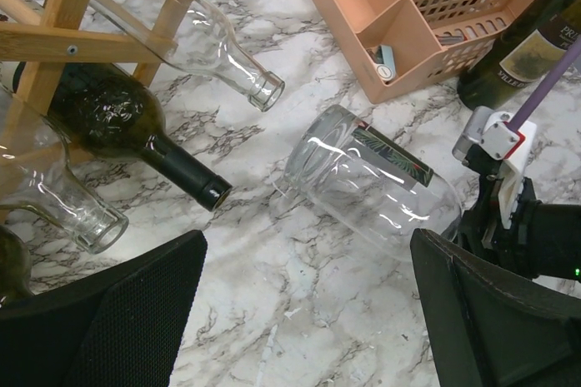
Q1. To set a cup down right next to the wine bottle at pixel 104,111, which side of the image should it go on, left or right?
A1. left

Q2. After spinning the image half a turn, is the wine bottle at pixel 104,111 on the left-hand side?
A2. no

